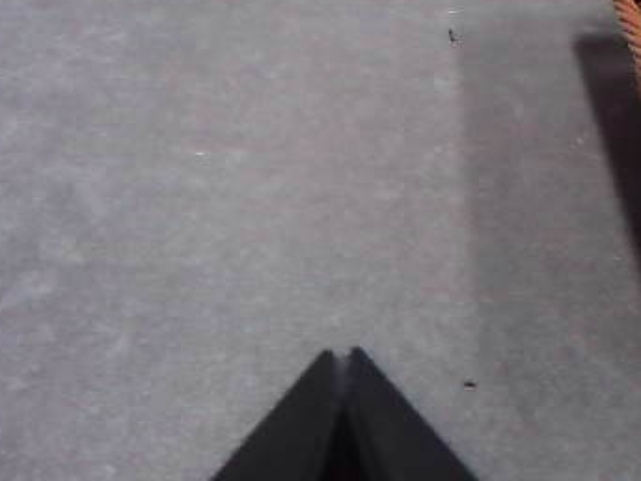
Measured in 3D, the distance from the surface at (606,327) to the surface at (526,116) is 13.7 cm.
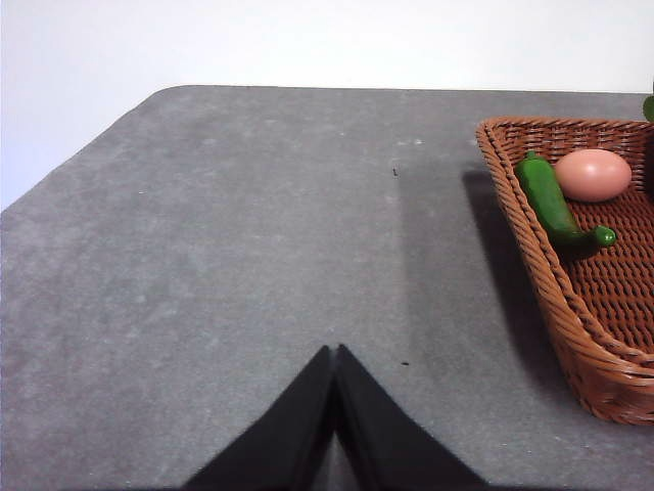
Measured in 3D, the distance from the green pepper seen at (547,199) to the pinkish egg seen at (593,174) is 5.6 cm.
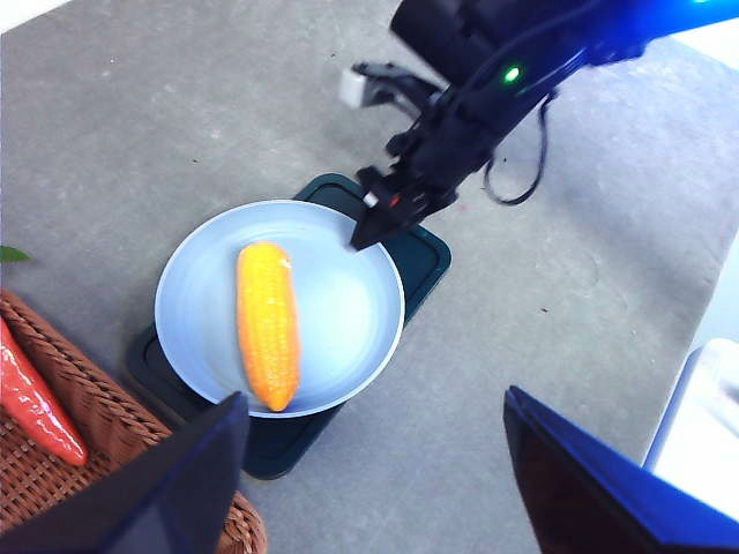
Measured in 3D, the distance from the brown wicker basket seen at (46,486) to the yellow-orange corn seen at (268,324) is 18.5 cm.
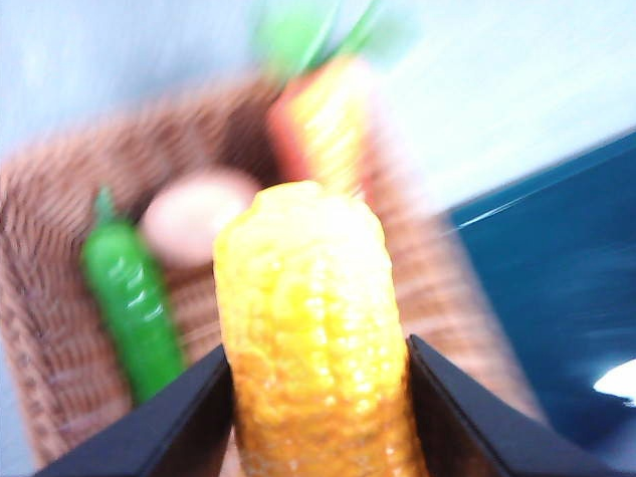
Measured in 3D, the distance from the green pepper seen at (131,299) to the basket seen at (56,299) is 3.2 cm.
